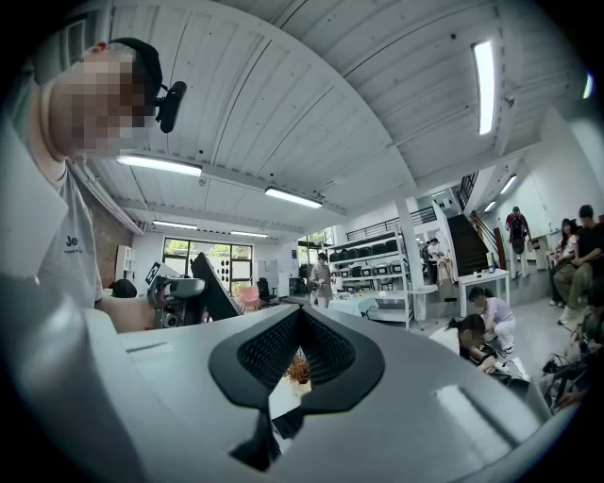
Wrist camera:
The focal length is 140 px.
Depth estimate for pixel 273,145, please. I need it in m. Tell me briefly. Pixel 273,145 sits about 1.75 m away.
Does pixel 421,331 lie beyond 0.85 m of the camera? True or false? true
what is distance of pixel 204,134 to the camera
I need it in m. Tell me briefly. Somewhere near 1.36 m.
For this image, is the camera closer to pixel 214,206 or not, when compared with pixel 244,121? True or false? false
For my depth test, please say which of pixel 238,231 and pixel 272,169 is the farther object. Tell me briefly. That would be pixel 238,231.
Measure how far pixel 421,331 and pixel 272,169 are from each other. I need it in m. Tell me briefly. Estimated: 3.66 m.
